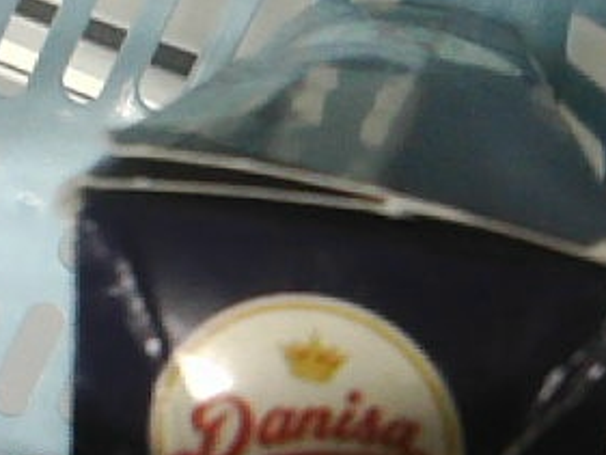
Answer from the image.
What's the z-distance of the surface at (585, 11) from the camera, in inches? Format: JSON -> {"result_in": 7.3}
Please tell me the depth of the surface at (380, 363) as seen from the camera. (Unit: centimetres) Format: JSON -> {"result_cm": 7.4}
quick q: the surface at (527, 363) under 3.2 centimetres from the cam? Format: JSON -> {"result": false}
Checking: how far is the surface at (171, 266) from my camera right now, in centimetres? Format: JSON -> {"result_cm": 7.5}
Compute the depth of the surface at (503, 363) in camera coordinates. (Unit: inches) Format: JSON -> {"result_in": 2.9}
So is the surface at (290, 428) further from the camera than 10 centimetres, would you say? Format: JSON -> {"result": false}
